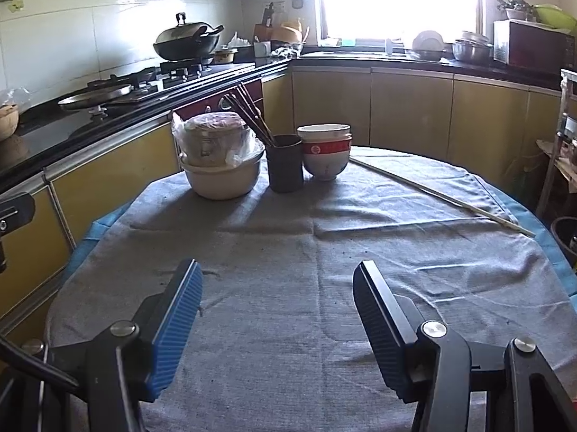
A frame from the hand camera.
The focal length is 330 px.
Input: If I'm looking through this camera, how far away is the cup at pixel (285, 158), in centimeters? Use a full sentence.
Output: The cup at pixel (285, 158) sits 65.1 centimeters from the camera.
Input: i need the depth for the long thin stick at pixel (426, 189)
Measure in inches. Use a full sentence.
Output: The long thin stick at pixel (426, 189) lies at roughly 25.0 inches from the camera.
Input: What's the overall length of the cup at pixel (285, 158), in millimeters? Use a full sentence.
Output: End to end, the cup at pixel (285, 158) spans about 123 millimeters.
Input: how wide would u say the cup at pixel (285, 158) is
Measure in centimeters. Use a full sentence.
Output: The width of the cup at pixel (285, 158) is 7.1 centimeters.
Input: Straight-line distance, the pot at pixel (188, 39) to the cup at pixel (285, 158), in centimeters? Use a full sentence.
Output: Measured point to point, the pot at pixel (188, 39) and the cup at pixel (285, 158) are 85.0 centimeters apart.
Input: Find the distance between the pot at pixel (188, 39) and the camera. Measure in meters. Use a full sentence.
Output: In camera coordinates, the pot at pixel (188, 39) has a depth of 1.205 meters.
